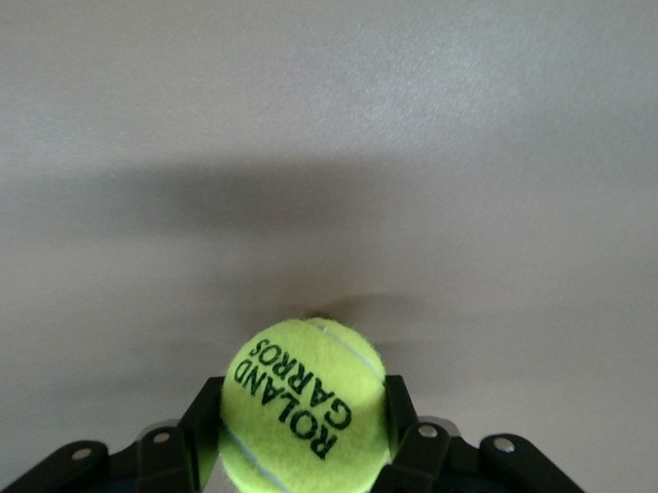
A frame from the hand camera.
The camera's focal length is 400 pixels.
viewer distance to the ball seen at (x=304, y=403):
5 inches
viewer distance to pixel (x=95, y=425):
8 inches
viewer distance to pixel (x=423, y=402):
7 inches
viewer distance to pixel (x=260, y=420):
5 inches
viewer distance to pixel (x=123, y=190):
6 inches
